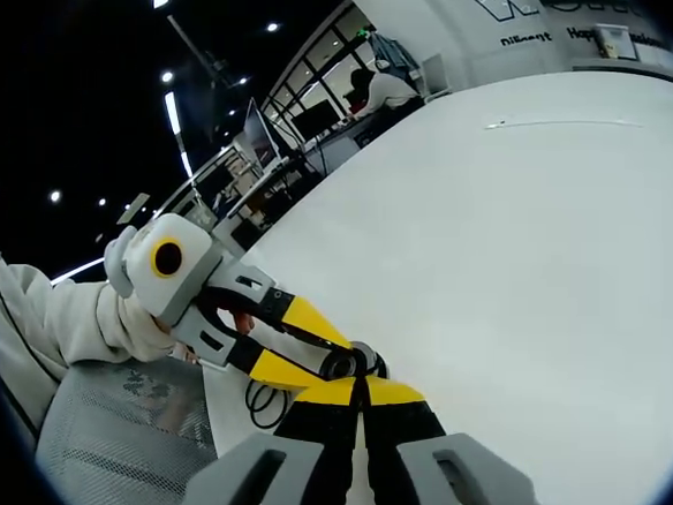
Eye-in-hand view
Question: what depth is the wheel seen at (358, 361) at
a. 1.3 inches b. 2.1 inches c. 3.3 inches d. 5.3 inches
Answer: d.

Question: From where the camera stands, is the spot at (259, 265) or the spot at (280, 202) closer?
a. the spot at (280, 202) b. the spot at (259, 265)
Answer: b.

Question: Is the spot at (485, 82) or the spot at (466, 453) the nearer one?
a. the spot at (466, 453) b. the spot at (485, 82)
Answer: a.

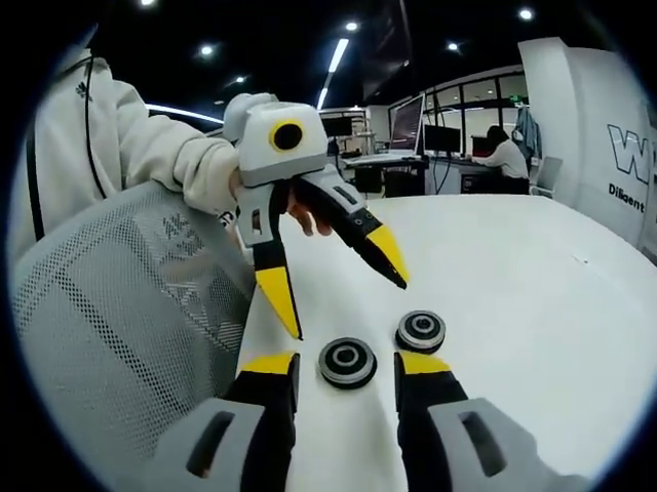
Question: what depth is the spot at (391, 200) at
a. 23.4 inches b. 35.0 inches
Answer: a.

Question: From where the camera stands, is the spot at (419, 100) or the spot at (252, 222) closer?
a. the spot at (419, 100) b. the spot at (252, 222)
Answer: b.

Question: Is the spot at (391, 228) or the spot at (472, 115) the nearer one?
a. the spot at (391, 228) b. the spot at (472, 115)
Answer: a.

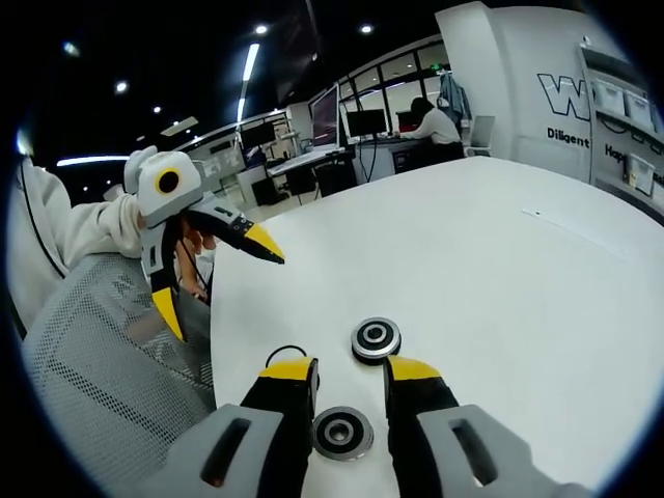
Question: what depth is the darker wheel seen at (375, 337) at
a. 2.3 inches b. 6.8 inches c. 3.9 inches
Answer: b.

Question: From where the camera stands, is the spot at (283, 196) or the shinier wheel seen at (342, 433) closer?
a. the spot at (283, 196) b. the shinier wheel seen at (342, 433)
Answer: b.

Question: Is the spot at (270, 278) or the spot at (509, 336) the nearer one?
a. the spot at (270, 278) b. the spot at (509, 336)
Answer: b.

